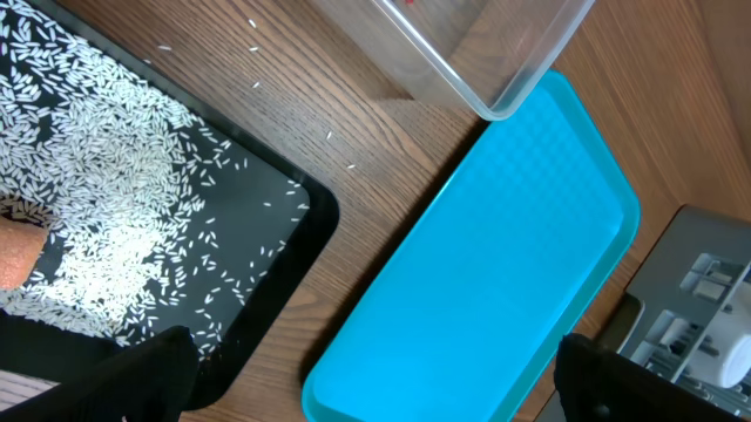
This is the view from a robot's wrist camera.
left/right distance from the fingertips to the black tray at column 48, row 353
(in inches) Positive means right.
-8.0
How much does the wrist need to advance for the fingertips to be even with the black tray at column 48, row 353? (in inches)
4.0
